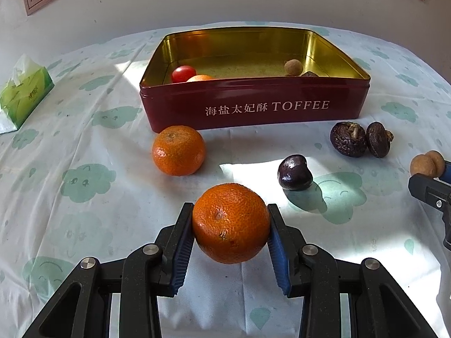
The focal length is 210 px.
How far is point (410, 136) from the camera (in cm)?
19.2
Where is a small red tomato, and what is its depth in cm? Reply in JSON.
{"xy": [182, 73], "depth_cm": 23.6}
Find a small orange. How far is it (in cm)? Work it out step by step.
Position in the image: (231, 221)
Opposite edges: (192, 228), (269, 218)
Span in pixels = sqrt((269 - 192)^2 + (228 - 218)^2) = 78 px
True span: about 3.8 cm
Distance = focal length * true span / span in pixels = 210 * 3.8 / 78 = 10.2 cm
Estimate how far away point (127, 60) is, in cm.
34.9
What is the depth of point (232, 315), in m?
0.098
